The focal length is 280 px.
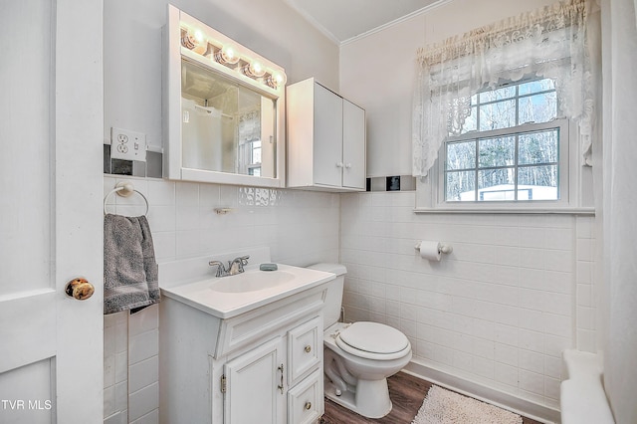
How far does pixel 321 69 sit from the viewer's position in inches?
86.0

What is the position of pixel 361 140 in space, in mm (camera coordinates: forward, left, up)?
(2092, -318, 522)

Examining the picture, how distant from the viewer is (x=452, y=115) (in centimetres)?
178

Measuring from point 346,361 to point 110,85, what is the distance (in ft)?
5.68

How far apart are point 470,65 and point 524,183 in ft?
2.55

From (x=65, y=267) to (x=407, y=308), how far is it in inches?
75.5

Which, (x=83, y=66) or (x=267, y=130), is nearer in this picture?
(x=83, y=66)

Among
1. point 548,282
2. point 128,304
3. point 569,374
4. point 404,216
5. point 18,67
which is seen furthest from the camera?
point 404,216

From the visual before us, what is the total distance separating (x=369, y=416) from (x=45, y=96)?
1957mm

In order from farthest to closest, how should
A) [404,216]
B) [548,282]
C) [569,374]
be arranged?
[404,216] → [548,282] → [569,374]

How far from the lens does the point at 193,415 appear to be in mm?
1103

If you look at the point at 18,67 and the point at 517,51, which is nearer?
the point at 18,67

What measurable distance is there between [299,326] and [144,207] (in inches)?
34.2

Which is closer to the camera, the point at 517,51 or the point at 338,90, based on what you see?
the point at 517,51

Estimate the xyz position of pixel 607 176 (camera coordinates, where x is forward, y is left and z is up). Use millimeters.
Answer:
(1115, -1132, 138)

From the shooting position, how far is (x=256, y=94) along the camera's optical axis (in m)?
1.61

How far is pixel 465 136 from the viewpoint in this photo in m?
1.87

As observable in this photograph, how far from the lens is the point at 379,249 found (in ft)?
7.08

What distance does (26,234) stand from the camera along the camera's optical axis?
0.67m

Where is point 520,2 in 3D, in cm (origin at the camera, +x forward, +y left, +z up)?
(163, -115, 120)

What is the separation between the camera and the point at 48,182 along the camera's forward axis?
0.70 meters

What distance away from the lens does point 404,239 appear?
2043 mm

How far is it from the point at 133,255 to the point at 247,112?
920 millimetres
